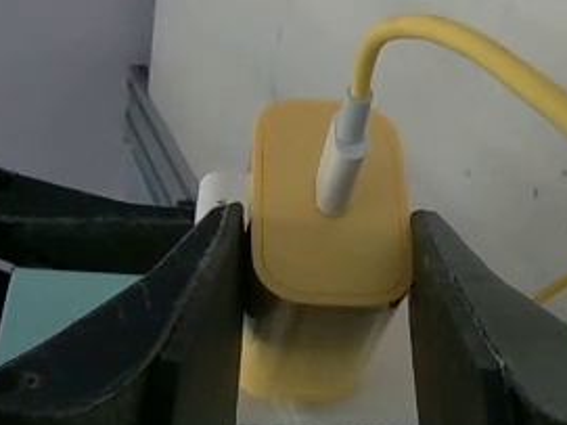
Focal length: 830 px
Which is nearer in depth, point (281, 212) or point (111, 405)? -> point (111, 405)
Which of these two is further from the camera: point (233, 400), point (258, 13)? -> point (258, 13)
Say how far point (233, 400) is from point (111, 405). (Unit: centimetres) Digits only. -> 6.6
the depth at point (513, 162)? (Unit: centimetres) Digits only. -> 26.3
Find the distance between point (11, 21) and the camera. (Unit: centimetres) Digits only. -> 66.5
